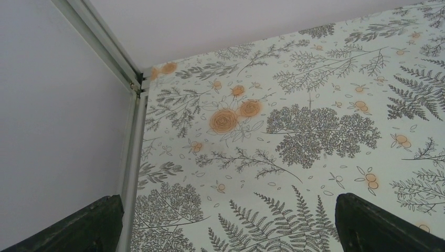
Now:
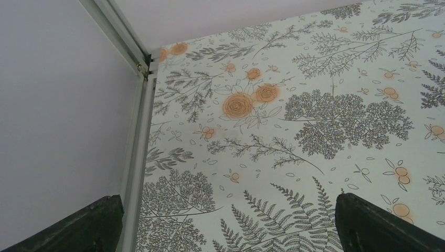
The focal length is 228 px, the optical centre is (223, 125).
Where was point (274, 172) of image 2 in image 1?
[257, 182]
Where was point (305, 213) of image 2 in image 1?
[285, 219]
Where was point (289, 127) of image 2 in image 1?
[270, 140]
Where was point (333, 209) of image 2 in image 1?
[310, 215]
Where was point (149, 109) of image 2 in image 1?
[141, 126]
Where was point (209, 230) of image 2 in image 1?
[197, 238]
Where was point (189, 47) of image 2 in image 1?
[178, 66]
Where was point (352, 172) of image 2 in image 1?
[328, 180]
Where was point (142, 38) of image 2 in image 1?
[134, 58]
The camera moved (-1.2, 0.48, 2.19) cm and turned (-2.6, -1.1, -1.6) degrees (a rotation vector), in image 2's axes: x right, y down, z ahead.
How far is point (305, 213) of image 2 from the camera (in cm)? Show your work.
In image 1: (285, 219)
Lens distortion: small
With the camera's turn undone = (285, 219) rotated by (2.6, 1.1, 1.6) degrees = (286, 209)
Parallax in x = 286 - 305 = -19 px
Pixels from centre = 286 - 223 = 63 px
Depth = (focal length * move right - pixels from centre * move ahead) / parallax = (228 * (-1.2) - 63 * 2.19) / (-19) = (-273.6 - 137.97) / (-19) = -411.57 / (-19) = 21.7 cm
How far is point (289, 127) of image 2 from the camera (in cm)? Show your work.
In image 1: (270, 140)
Lens distortion: small
With the camera's turn undone = (270, 140) rotated by (2.6, 1.1, 1.6) degrees = (274, 131)
Parallax in x = 274 - 289 = -15 px
Pixels from centre = 274 - 223 = 51 px
Depth = (focal length * move right - pixels from centre * move ahead) / parallax = (228 * (-1.2) - 51 * 2.19) / (-15) = (-273.6 - 111.69) / (-15) = -385.29 / (-15) = 25.7 cm
